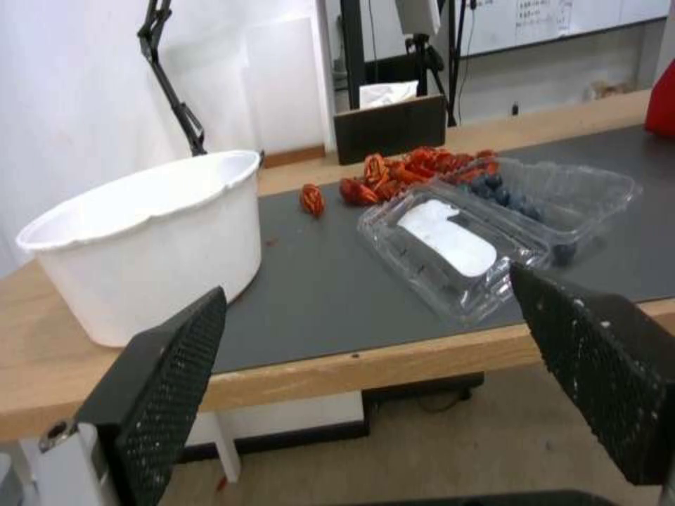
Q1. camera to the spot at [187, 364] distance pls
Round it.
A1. The depth is 9 centimetres.

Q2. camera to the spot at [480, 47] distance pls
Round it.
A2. The depth is 243 centimetres.

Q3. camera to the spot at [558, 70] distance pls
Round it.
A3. The depth is 284 centimetres.

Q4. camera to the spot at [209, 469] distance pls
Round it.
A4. The depth is 118 centimetres.

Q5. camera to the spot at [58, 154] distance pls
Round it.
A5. The depth is 86 centimetres.

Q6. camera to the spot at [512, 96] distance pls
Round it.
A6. The depth is 291 centimetres.

